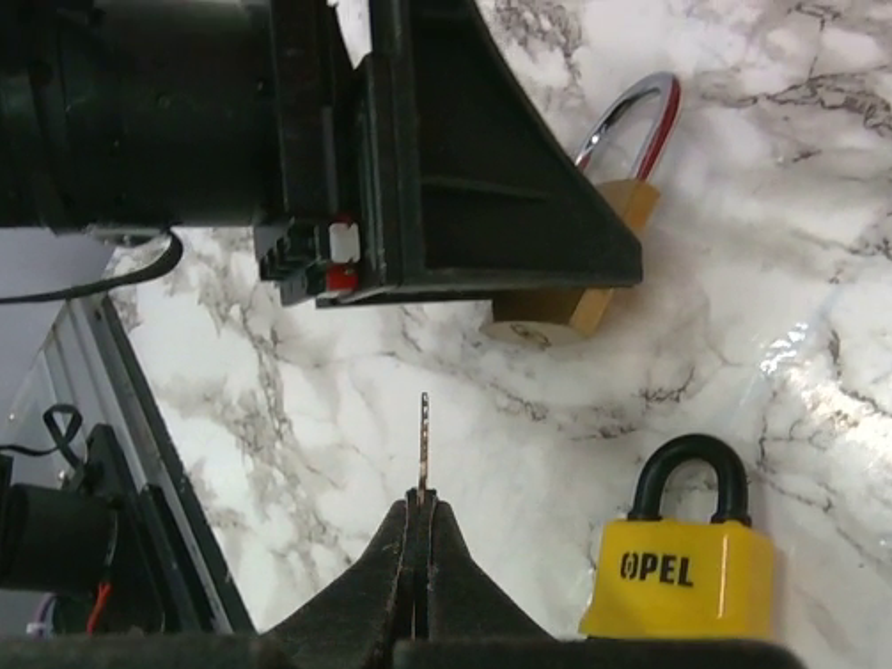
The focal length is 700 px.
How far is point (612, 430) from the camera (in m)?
0.23
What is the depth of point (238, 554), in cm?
35.8
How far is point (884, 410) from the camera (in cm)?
18.1
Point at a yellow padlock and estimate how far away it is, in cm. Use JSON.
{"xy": [672, 577], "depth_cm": 17.9}
